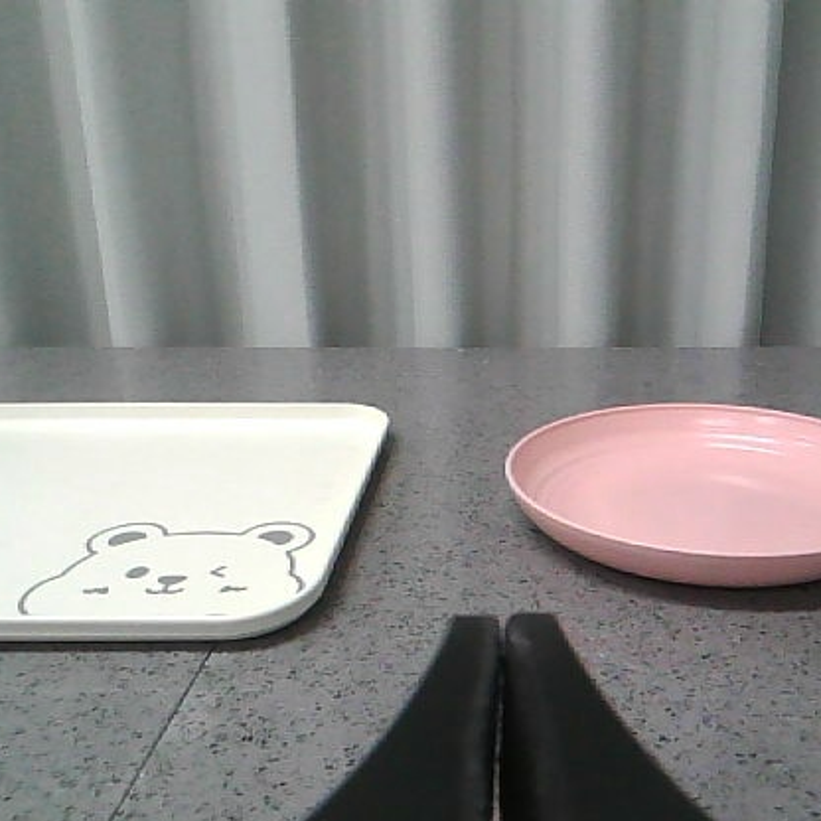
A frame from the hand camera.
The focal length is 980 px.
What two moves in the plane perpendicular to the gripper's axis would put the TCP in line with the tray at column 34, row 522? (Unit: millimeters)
Left by 227 millimeters, then down by 138 millimeters.
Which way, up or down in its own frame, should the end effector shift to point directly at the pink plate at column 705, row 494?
Down.
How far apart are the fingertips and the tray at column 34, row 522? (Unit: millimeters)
Approximately 430 millimeters.
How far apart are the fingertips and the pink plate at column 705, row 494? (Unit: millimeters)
Approximately 393 millimeters.
